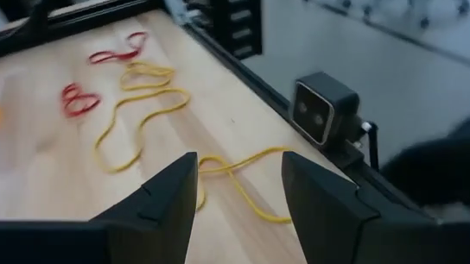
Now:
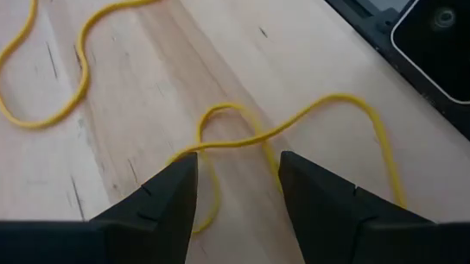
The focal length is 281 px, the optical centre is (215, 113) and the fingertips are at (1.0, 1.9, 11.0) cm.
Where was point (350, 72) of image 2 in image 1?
[278, 137]
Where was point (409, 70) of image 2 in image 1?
[302, 132]
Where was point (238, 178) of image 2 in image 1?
[216, 188]
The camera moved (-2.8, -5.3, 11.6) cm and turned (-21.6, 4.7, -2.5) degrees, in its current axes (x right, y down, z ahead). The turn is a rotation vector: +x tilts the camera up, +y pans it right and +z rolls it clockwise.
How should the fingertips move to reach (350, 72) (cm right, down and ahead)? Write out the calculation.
Same point in image 1: (278, 137)
Lens distortion: small
Without the rotation = (278, 137) rotated by (21.6, -4.7, 2.5) degrees = (257, 31)
Shift in x = 257 − 350 = -93 px
Pixels from centre = 257 − 215 = 42 px
Depth = (focal length × move right − pixels from centre × move ahead) / shift = (281 × (-2.8) − 42 × 11.6) / (-93) = (-786.8 − 487.2) / (-93) = -1274 / (-93) = 13.7 cm
Right of the camera = (x − centre x) × depth / focal length = (350 − 215) × 13.7 / 281 = 6.6 cm
Down from the camera = (y − centre y) × depth / focal length = (72 − 113) × 13.7 / 281 = -2.0 cm
From the fingertips = (right, down, depth) − fingertips = (6.6, -2.0, 13.7) − (1.0, 1.9, 11.0) = (5.6, -3.9, 2.7) cm
Would closing now pinch that exact spot? no
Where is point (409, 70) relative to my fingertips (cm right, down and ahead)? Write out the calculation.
Same point in image 1: (302, 132)
Lens distortion: small
Without the rotation = (302, 132) rotated by (21.6, -4.7, 2.5) degrees = (282, 27)
Shift in x = 282 − 409 = -127 px
Pixels from centre = 282 − 215 = 67 px
Depth = (focal length × move right − pixels from centre × move ahead) / shift = (281 × (-2.8) − 67 × 11.6) / (-127) = (-786.8 − 777.2) / (-127) = -1564 / (-127) = 12.3 cm
Right of the camera = (x − centre x) × depth / focal length = (409 − 215) × 12.3 / 281 = 8.5 cm
Down from the camera = (y − centre y) × depth / focal length = (70 − 113) × 12.3 / 281 = -1.9 cm
From the fingertips = (right, down, depth) − fingertips = (8.5, -1.9, 12.3) − (1.0, 1.9, 11.0) = (7.5, -3.8, 1.3) cm
Would closing now pinch that exact spot? no
